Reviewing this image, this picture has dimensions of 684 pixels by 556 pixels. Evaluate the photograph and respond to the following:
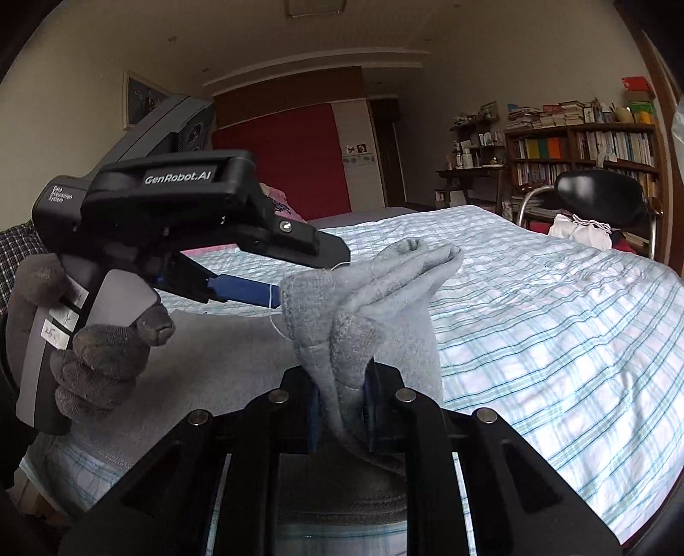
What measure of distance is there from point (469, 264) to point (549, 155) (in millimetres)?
2115

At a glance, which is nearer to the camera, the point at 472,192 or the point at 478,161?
the point at 478,161

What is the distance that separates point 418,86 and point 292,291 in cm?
502.4

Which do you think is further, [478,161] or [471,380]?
[478,161]

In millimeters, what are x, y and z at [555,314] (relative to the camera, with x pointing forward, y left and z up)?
(198, -220, -35)

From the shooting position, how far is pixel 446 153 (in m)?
3.331

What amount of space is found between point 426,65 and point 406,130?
5.347 feet

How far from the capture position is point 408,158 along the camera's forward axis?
4.889 metres

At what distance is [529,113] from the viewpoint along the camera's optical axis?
1440 millimetres

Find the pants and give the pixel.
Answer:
(364, 308)

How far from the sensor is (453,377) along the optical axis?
178 millimetres

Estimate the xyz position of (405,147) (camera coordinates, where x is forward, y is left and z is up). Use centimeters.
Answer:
(491.1, -139.8, 279.6)

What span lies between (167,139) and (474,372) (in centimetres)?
25.5

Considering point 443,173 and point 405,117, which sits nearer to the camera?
point 443,173

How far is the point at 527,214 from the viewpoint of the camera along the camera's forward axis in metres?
1.892

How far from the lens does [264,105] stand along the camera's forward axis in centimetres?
314.3

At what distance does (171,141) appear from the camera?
106mm

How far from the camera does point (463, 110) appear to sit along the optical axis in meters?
2.631
